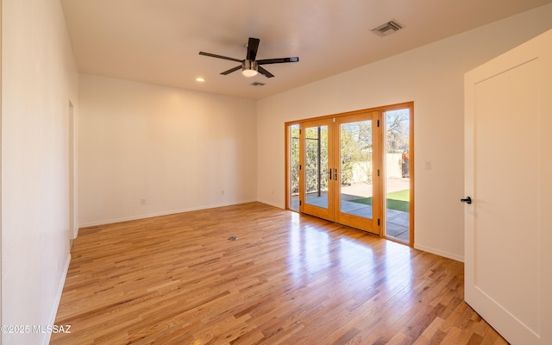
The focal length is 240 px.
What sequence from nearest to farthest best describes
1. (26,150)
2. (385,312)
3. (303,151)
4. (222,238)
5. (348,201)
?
(26,150), (385,312), (222,238), (348,201), (303,151)

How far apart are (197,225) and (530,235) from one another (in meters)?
4.58

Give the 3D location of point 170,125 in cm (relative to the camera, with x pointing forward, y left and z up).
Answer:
(564, 247, 110)

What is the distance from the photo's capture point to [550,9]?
2.51 metres

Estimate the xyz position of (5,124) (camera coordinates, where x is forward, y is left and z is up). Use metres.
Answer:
(1.10, 1.23, 0.22)

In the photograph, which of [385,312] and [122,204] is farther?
[122,204]

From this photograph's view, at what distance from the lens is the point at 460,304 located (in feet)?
7.45

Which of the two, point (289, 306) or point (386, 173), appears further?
point (386, 173)

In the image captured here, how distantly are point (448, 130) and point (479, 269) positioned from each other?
1886mm

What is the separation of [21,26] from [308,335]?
2.72 m

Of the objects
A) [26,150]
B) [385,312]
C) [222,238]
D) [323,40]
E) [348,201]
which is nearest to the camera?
[26,150]

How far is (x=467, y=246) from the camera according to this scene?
229 centimetres

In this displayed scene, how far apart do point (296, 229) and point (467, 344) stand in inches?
117

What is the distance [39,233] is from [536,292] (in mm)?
3431

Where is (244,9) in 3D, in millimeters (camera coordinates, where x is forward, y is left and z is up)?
(2602, 339, 1761)

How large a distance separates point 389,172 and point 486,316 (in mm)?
2475

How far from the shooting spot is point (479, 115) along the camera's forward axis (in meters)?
2.13

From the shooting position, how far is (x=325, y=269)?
298 centimetres

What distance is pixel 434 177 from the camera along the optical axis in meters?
3.44

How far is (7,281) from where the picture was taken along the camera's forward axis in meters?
1.06

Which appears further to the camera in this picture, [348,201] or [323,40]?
[348,201]

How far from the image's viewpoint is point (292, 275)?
9.27 ft

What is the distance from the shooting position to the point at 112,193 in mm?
4992
